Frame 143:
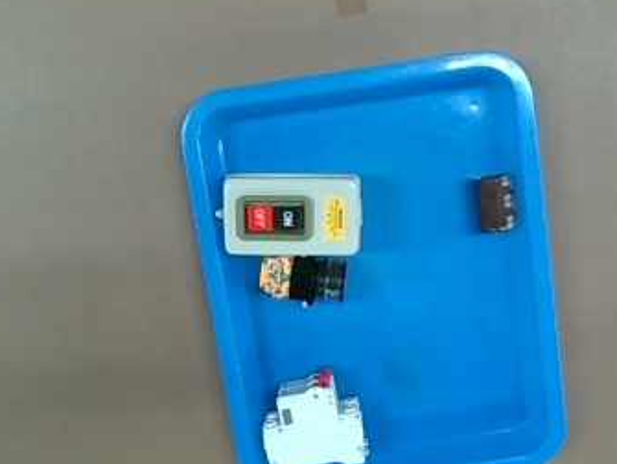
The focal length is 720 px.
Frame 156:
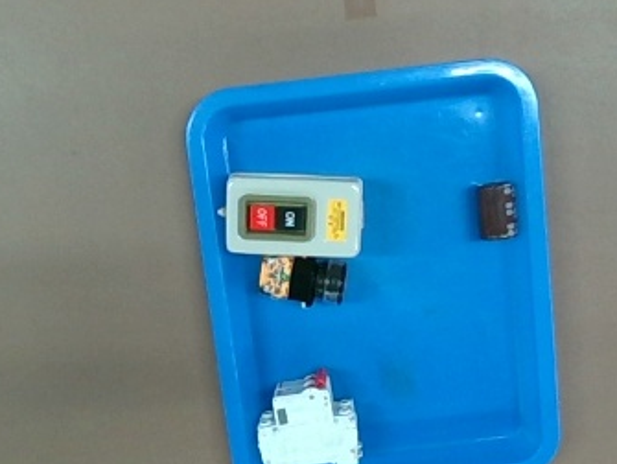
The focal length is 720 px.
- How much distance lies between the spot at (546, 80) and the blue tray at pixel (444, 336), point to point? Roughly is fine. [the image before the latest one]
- 22 centimeters
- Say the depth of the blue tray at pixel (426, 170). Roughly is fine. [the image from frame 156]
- 56 centimeters
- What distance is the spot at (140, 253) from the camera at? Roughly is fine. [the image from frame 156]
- 58 centimeters
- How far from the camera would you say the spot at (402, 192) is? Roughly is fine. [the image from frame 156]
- 56 centimeters
